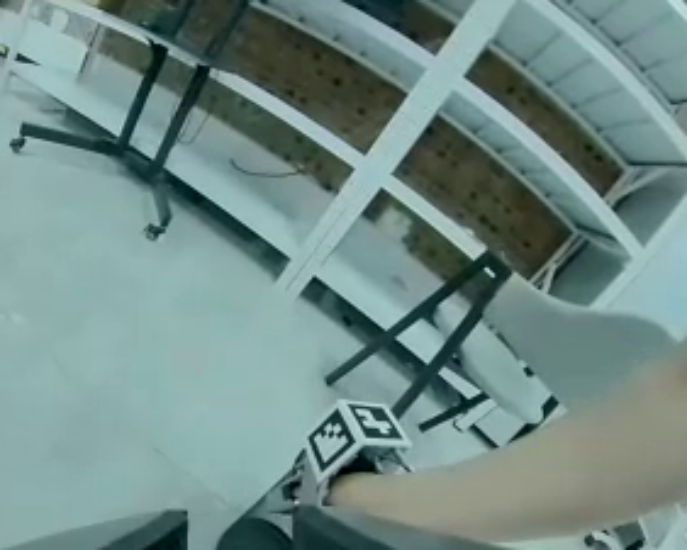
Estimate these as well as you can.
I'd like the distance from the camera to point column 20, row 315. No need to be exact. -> About 59 cm from the camera.
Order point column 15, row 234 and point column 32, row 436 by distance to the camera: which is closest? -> The closer one is point column 32, row 436.
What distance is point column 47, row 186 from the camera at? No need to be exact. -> About 102 cm from the camera.
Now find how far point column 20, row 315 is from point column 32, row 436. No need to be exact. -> About 31 cm apart.
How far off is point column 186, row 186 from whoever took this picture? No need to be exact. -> It's roughly 179 cm from the lens.
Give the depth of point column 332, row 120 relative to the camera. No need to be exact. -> Close to 194 cm.
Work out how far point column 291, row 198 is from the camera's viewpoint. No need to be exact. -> I'd estimate 204 cm.
